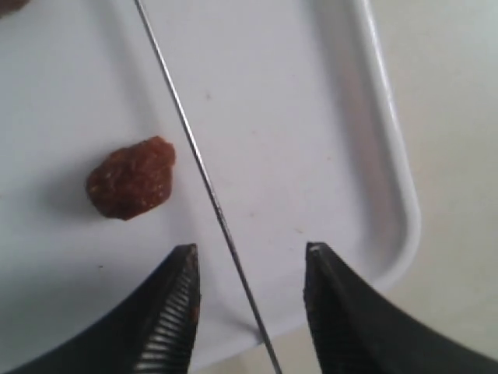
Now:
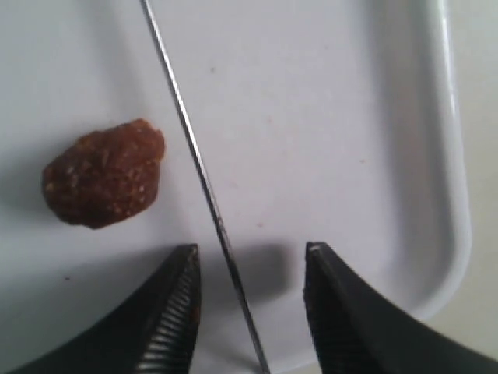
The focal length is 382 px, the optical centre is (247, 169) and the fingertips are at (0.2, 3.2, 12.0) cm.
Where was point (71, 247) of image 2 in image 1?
[106, 238]
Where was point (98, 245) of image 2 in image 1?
[128, 235]
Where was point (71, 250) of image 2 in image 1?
[106, 241]
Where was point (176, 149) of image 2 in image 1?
[183, 157]
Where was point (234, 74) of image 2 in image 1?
[225, 96]
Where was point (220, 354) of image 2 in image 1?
[225, 321]
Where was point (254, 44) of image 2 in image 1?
[238, 73]
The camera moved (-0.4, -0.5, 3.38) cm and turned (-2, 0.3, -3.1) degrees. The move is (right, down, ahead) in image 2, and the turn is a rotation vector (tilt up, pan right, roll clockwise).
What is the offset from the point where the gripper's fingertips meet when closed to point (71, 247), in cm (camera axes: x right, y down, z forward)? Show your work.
In image 1: (106, 238)
Lens distortion: small
Without the rotation = (106, 238) rotated by (2, -0.3, 3.1) degrees = (101, 217)
Disparity in x = 101 - 71 = 30 px
Pixels from centre = 101 - 247 = -146 px
Depth = (focal length * move right - pixels from centre * move ahead) / disparity = (382 * (-0.4) - (-146) * 3.38) / 30 = (-152.8 - (-493.48)) / 30 = 340.68 / 30 = 11.4 cm
Right of the camera = (x - centre x) * depth / focal length = (71 - 247) * 11.4 / 382 = -5.3 cm
Down from the camera = (y - centre y) * depth / focal length = (247 - 169) * 11.4 / 382 = 2.3 cm
From the fingertips = (right, down, depth) - fingertips = (-5.3, 2.3, 11.4) - (0.2, 3.2, 12.0) = (-5.5, -0.9, -0.6) cm
Would the fingertips close on that exact spot? no
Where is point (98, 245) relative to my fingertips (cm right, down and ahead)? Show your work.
In image 1: (128, 235)
Lens distortion: small
Without the rotation = (128, 235) rotated by (2, -0.3, 3.1) degrees = (123, 215)
Disparity in y = 215 - 245 = -30 px
Pixels from centre = 215 - 169 = 46 px
Depth = (focal length * move down - pixels from centre * move ahead) / disparity = (382 * (-0.5) - 46 * 3.38) / (-30) = (-191 - 155.48) / (-30) = -346.48 / (-30) = 11.5 cm
Right of the camera = (x - centre x) * depth / focal length = (98 - 247) * 11.5 / 382 = -4.5 cm
Down from the camera = (y - centre y) * depth / focal length = (245 - 169) * 11.5 / 382 = 2.3 cm
From the fingertips = (right, down, depth) - fingertips = (-4.5, 2.3, 11.5) - (0.2, 3.2, 12.0) = (-4.7, -0.9, -0.5) cm
Would the fingertips close on that exact spot? maybe
